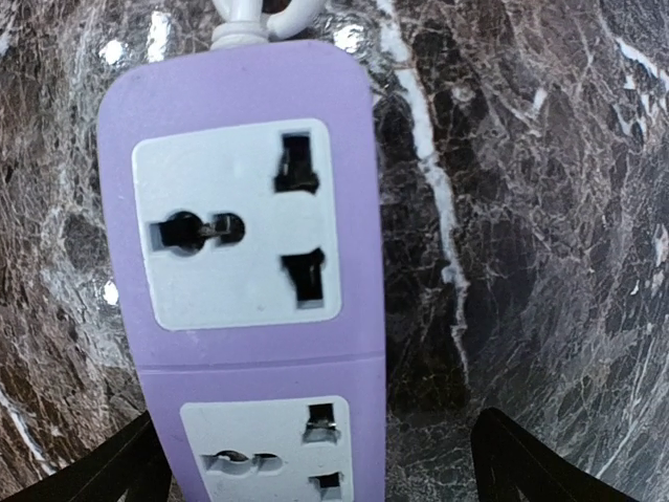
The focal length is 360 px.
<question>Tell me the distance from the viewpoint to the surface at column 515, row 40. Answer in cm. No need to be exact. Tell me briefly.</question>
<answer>Close to 8 cm.</answer>
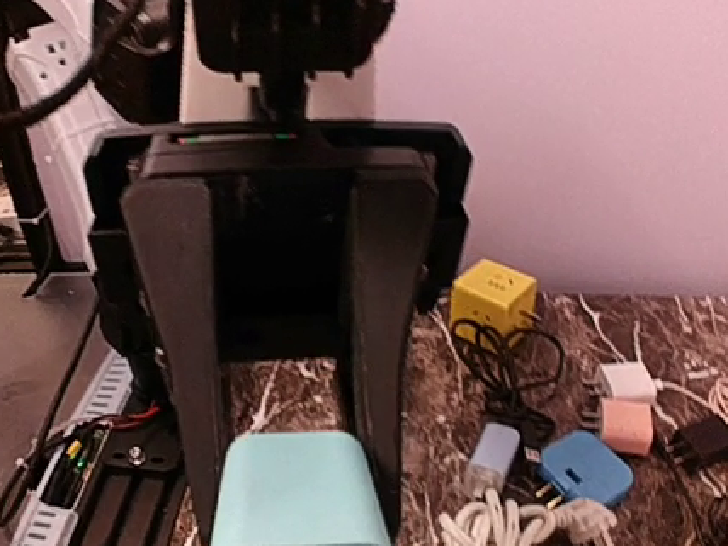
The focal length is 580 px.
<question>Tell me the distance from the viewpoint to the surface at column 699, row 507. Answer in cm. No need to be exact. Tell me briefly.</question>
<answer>Close to 36 cm.</answer>
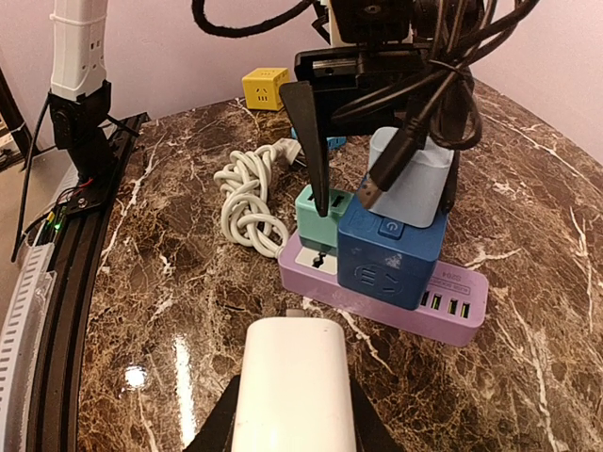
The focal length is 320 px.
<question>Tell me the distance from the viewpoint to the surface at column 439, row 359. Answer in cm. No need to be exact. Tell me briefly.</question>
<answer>Close to 20 cm.</answer>
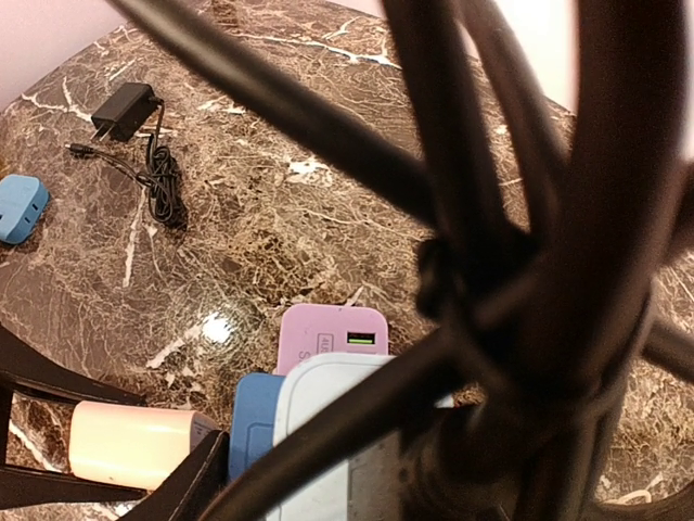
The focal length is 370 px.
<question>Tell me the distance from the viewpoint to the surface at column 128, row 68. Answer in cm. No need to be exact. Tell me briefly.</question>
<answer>Close to 32 cm.</answer>
